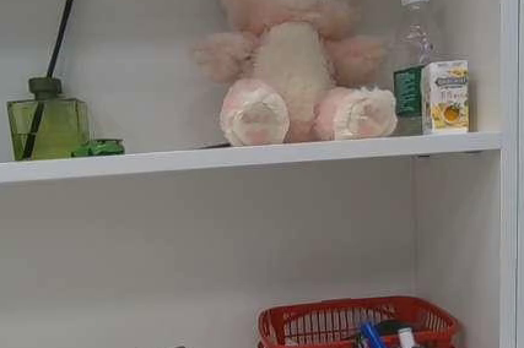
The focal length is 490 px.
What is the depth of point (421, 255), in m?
0.73
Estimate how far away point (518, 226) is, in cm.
51.0
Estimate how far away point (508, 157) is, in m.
0.50
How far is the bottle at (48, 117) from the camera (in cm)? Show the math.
Real size ≈ 9.6 cm
Edge pixels: (10, 122), (86, 113)
Size in the image = √((86 - 10)² + (122 - 113)²) = 77 px
Distance from the camera = focal length × real size / size in the image = 490 × 9.6 / 77 = 61.1 cm
